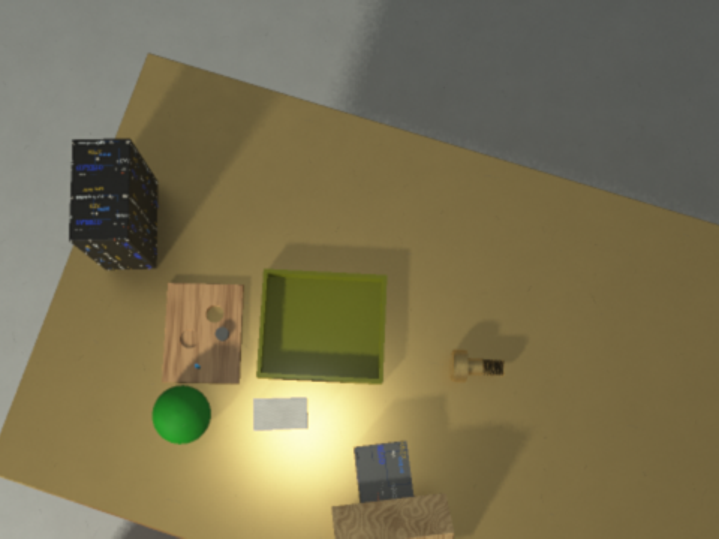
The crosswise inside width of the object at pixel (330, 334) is 12 cm.
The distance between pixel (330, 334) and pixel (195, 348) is 16 cm.
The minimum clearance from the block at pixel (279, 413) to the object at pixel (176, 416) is 5 cm.
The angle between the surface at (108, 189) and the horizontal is 0 degrees.
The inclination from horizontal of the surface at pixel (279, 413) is 0 degrees.
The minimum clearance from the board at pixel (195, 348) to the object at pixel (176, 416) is 1 cm.
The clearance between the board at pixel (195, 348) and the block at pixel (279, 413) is 3 cm.
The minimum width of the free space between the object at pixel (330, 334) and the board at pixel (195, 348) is 2 cm.
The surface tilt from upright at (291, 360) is 90 degrees.
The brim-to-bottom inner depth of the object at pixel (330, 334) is 2 cm.
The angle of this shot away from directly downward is 12 degrees.
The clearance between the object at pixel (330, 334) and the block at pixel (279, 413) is 2 cm.
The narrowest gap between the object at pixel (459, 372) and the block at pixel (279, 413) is 17 cm.
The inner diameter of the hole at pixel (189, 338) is 2 cm.
